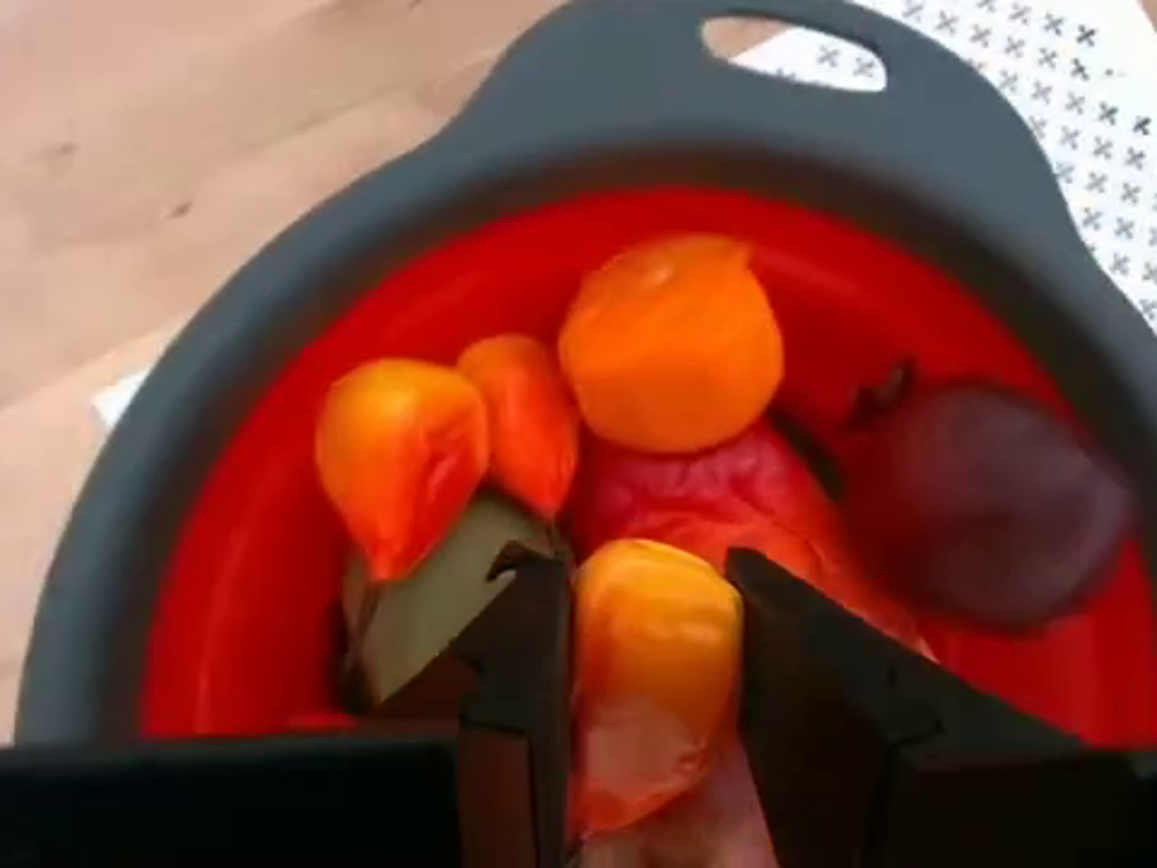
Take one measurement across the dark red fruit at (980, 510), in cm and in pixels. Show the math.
Actual size ≈ 3.9 cm
Edge pixels: (919, 596), (1048, 416)
Size in pixels = sqrt((1048 - 919)^2 + (596 - 416)^2) = 221 px
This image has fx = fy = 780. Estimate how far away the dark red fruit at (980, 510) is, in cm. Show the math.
Depth = focal length * actual size / size in pixels = 780 * 3.9 / 221 = 13.8 cm
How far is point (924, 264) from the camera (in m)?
0.14
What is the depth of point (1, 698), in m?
0.30
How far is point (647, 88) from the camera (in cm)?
12.8
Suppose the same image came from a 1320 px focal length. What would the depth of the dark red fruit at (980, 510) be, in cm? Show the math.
Depth = focal length * actual size / size in pixels = 1320 * 3.9 / 221 = 23.3 cm
